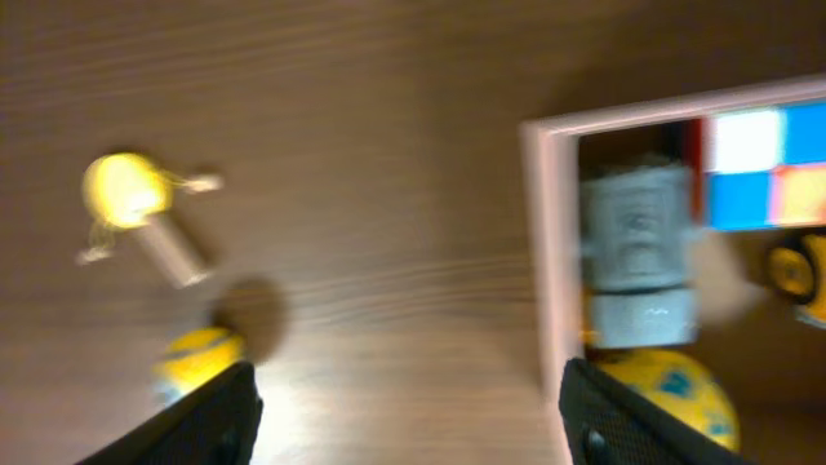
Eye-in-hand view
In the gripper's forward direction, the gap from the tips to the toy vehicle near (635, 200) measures 0.08m.
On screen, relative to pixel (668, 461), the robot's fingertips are higher.
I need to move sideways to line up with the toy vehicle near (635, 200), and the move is 0.09m right.
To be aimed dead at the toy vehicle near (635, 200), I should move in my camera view up.
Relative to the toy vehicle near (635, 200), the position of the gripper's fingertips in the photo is lower.
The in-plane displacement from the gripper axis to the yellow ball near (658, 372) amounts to 0.11m right and 0.07m down.
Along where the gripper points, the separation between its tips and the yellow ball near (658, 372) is 0.07m.
